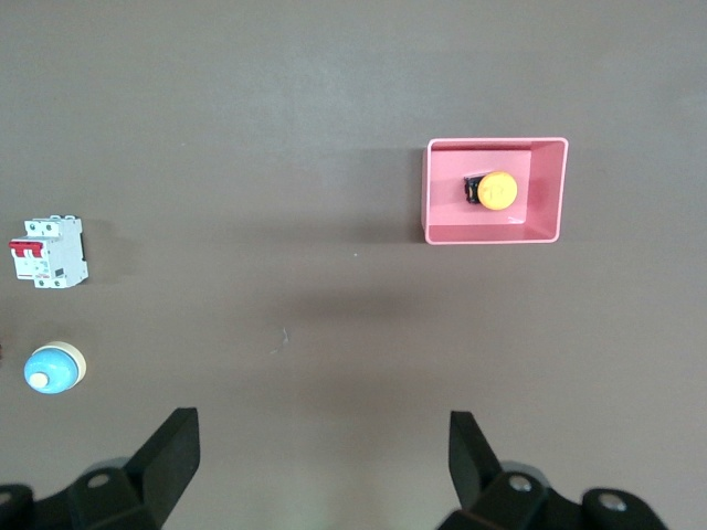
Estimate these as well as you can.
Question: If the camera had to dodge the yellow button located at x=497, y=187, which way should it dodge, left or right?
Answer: Left

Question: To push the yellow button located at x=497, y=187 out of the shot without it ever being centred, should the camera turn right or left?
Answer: Left

